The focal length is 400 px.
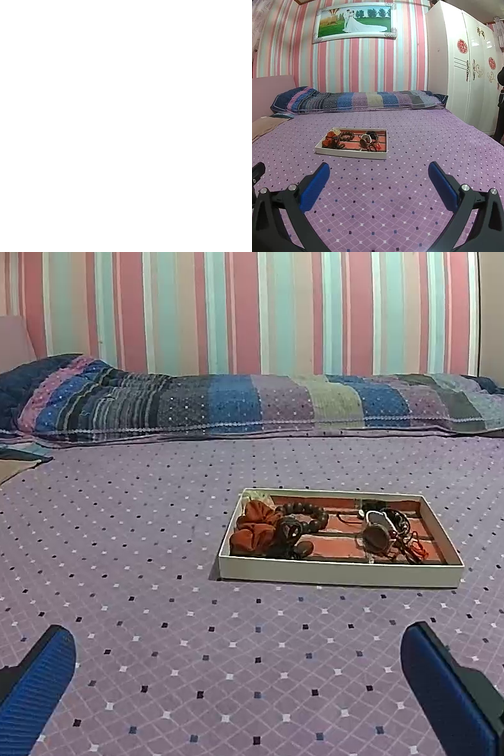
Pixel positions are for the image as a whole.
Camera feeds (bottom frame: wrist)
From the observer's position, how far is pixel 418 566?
0.482m

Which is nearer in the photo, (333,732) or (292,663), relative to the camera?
(333,732)

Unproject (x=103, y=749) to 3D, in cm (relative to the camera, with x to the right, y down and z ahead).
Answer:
(-12.4, 20.7, 27.1)

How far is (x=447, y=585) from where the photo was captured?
48.6 centimetres

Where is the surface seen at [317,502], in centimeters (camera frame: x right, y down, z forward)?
(12.1, -0.3, 71.9)

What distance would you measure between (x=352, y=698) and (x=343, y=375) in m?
1.523

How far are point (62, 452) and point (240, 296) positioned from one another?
3.590 feet

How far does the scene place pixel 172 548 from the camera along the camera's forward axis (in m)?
0.603

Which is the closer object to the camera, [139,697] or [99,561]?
[139,697]

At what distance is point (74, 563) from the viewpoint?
55.5 centimetres

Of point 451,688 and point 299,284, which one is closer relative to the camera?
point 451,688

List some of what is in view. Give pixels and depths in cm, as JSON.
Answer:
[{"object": "round pendant", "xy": [376, 534], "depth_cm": 56.6}, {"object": "bed", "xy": [235, 717], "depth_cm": 31.6}]

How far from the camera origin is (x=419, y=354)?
1746mm

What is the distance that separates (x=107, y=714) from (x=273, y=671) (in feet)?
0.550

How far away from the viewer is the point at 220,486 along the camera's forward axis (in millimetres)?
837

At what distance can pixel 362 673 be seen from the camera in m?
0.359

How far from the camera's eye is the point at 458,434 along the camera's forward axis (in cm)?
126.0

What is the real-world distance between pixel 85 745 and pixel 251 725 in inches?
5.83
